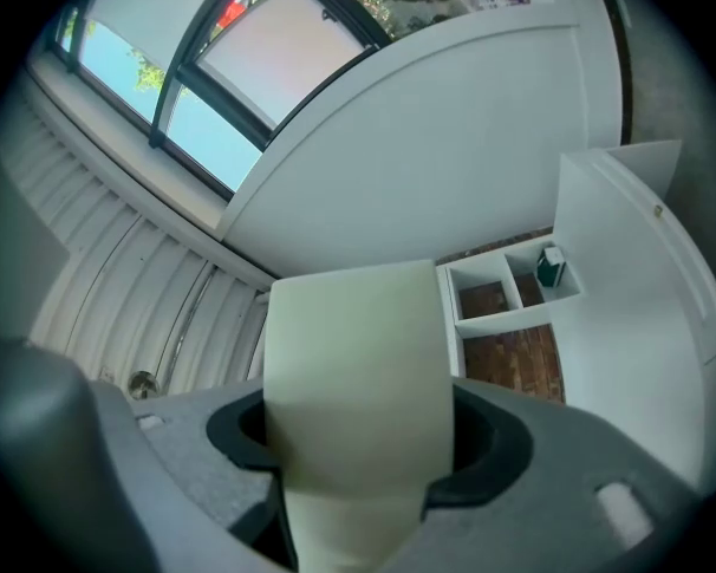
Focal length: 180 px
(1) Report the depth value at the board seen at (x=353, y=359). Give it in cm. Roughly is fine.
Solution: That's 7 cm.
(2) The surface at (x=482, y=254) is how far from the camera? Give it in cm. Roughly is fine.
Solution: Somewhere near 73 cm.
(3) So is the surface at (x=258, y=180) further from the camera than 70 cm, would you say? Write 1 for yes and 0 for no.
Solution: 1
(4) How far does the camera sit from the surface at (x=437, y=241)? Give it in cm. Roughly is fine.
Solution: Roughly 114 cm from the viewpoint.
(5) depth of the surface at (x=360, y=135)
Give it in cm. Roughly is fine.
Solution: It's roughly 67 cm from the lens.
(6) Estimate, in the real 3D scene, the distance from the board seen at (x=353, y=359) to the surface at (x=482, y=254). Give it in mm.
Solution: Close to 894 mm.
